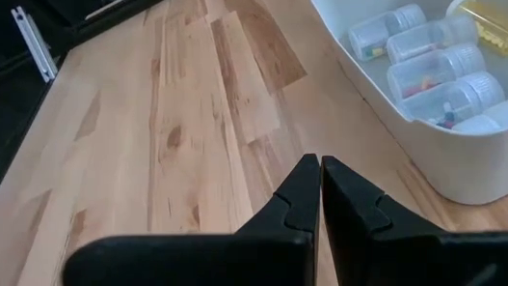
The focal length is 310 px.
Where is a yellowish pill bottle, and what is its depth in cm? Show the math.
Position in the image: (505, 36)
Edges: (480, 39), (498, 10)
Apparent size = √((498 - 480)² + (39 - 10)²) = 34 px
True size ≈ 2.7 cm
Distance from the camera = focal length · true size / apparent size = 310 · 2.7 / 34 = 24.6 cm
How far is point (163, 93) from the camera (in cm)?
39.4
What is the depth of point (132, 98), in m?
0.413
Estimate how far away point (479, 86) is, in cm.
20.4
